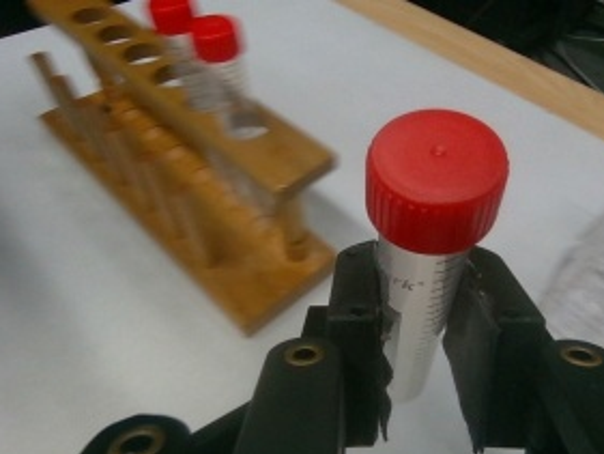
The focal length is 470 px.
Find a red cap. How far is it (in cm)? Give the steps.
Location: (437, 160)
Opposite edges: (436, 110), (436, 252)
Size in the image = 252 - 110 = 142 px
Physical size ~ 2.2 cm
Depth = focal length * physical size / size in the image = 470 * 2.2 / 142 = 7.3 cm
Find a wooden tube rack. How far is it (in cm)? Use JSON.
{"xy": [209, 188], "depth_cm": 29.3}
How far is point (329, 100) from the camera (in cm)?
38.5
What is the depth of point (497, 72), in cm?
46.0
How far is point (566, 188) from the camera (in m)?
0.331
